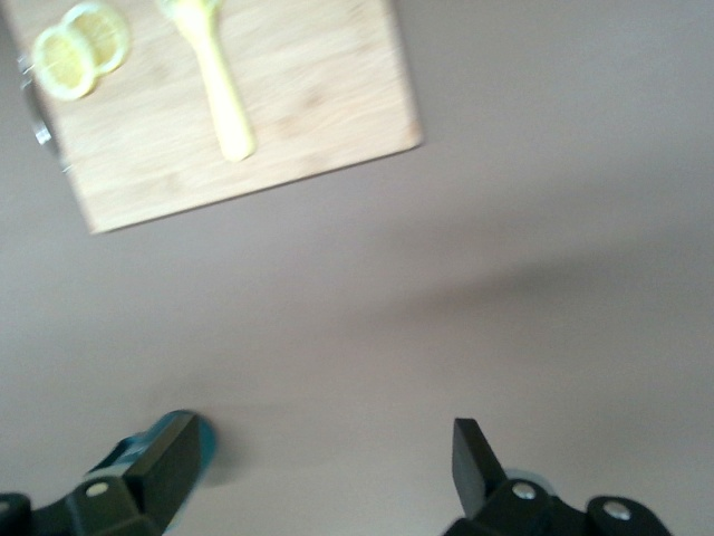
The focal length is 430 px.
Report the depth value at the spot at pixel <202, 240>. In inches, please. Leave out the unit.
17.2
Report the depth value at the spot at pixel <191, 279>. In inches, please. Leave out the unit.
17.6
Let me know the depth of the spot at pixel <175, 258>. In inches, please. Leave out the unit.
17.4
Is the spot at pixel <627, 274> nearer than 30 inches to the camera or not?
yes
